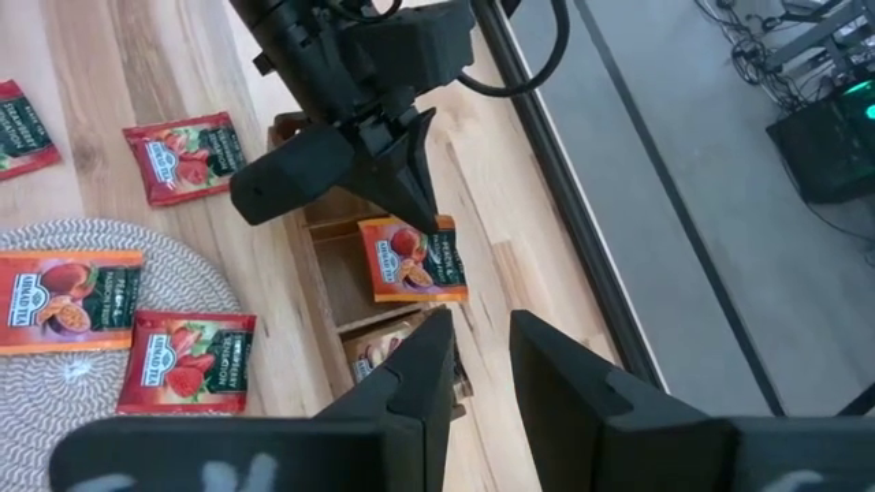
<question>how much left or right till im lined up with the orange tea sachet near column 69, row 289
1: left by 24.8 cm
2: right by 24.8 cm</question>
<answer>1: left by 24.8 cm</answer>
<question>to point at the red-orange tea sachet near column 186, row 151 how must the gripper move in left right and up down
1: right by 20.7 cm / up by 0.5 cm
2: left by 20.7 cm / up by 0.5 cm</question>
<answer>2: left by 20.7 cm / up by 0.5 cm</answer>
<question>How far should I advance the hand so its fingertips are level with the red-orange tea sachet near column 186, row 151?
1: 45.6 cm
2: 13.8 cm
3: 25.1 cm
4: 82.8 cm</question>
<answer>3: 25.1 cm</answer>
<question>what's the forward distance to the orange tea sachet near column 69, row 289 from the fingertips along the tool axis
1: 32.6 cm
2: 22.7 cm
3: 15.8 cm
4: 11.0 cm</question>
<answer>3: 15.8 cm</answer>
